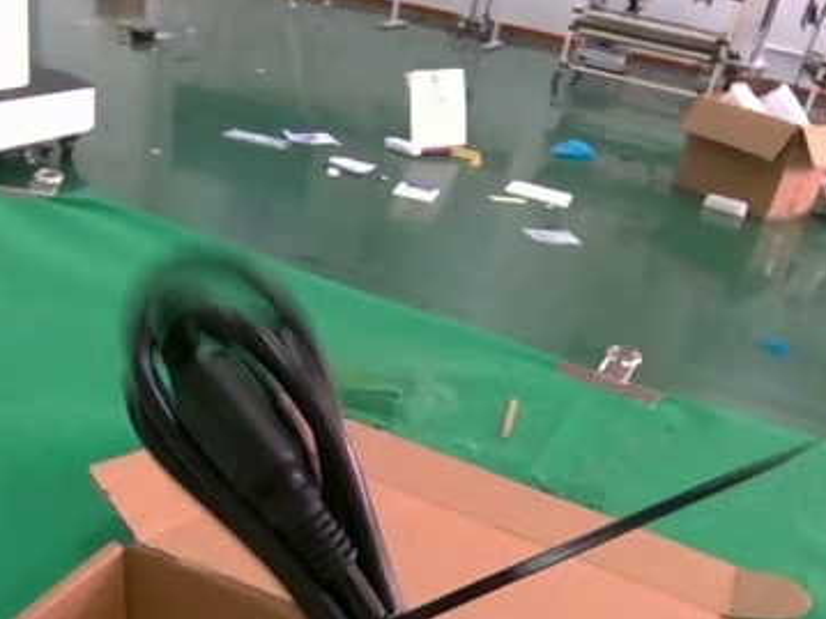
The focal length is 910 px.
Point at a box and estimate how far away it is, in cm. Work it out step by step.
Position in the image: (769, 162)
Opposite edges: (752, 215), (775, 119)
Span in the image = √((775 - 752)² + (215 - 119)²) = 99 px
Actual span ≈ 38.6 cm
Depth = focal length · actual span / span in the image = 910 · 38.6 / 99 = 354.8 cm
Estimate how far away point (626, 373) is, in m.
0.67
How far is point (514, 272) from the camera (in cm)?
300.3
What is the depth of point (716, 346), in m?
2.77
